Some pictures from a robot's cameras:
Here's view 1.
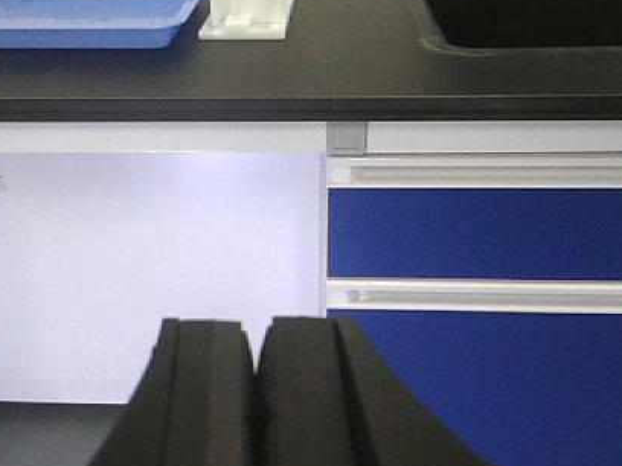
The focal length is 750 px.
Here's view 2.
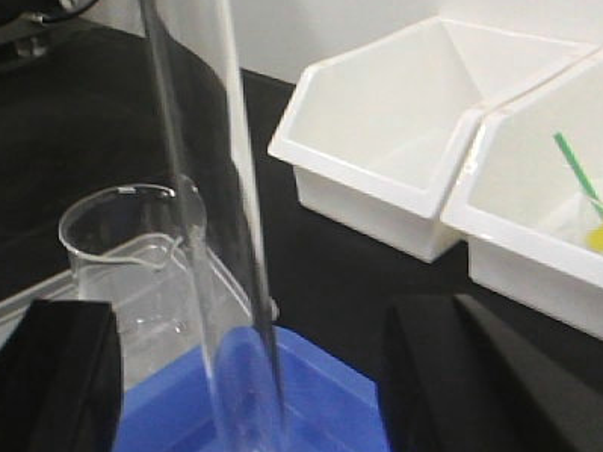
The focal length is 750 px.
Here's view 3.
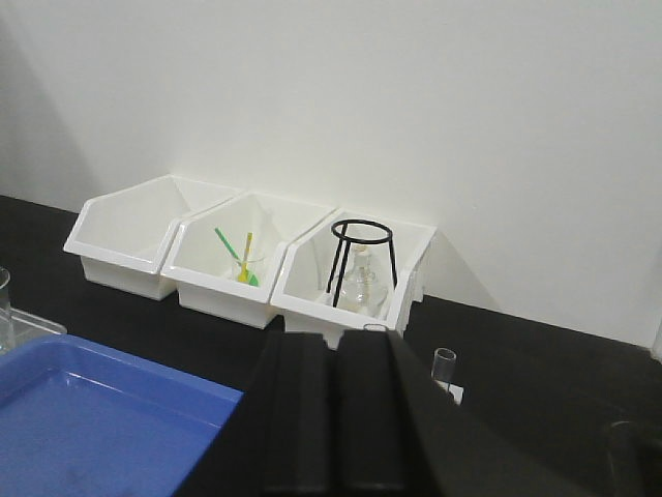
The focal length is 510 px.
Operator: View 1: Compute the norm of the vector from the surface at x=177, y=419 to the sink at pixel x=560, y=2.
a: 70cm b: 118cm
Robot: b
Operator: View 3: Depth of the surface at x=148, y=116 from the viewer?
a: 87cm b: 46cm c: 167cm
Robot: a
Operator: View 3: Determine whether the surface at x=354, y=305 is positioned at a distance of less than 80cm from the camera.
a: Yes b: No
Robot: a
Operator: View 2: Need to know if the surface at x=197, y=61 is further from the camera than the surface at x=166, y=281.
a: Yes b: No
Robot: b
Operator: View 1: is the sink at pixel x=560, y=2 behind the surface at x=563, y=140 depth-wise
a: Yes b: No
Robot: a
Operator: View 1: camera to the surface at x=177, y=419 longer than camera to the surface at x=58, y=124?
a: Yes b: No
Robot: b
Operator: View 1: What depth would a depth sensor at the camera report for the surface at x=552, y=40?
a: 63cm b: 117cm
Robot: b
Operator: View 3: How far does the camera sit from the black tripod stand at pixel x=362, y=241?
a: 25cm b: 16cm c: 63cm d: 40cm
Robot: c
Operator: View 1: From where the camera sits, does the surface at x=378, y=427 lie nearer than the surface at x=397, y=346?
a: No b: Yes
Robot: b
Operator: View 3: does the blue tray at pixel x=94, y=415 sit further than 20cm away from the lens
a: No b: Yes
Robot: b
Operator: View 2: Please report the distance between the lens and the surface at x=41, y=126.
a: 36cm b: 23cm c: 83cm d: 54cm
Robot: c
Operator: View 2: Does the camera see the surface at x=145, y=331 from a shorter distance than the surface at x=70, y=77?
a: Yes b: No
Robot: a
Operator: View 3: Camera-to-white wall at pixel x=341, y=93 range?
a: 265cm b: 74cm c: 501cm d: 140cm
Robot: b
